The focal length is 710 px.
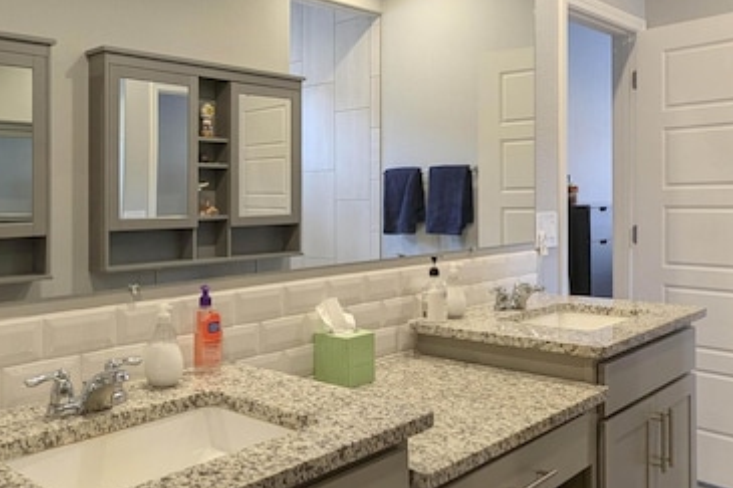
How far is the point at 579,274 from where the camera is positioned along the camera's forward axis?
4849 mm

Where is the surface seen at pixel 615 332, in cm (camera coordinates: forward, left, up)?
(209, -66, -23)

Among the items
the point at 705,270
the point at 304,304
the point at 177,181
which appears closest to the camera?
the point at 177,181

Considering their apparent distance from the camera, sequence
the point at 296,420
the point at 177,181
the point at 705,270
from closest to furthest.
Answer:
the point at 296,420
the point at 177,181
the point at 705,270

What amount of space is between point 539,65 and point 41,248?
6.90 ft

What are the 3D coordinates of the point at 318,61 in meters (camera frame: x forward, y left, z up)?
(1.90, 0.13, 0.50)

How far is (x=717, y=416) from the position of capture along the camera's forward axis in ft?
11.6

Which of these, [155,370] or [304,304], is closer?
[155,370]

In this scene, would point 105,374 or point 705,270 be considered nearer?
point 105,374

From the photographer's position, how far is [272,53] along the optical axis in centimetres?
176

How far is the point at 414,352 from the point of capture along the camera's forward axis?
7.35 ft

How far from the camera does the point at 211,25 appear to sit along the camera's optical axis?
163 cm

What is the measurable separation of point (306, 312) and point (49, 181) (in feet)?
2.55

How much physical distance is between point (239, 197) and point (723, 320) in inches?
103

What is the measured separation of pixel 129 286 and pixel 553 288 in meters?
1.96

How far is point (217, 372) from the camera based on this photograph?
154 centimetres

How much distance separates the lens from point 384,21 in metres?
2.10

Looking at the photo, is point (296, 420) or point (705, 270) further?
point (705, 270)

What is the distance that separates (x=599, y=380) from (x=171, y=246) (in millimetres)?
1138

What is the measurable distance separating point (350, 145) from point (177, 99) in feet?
2.02

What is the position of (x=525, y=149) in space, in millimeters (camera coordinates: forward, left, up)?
(2747, -579, 359)

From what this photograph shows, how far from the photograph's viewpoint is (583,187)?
5.71 metres

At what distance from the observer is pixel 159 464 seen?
1.32 meters
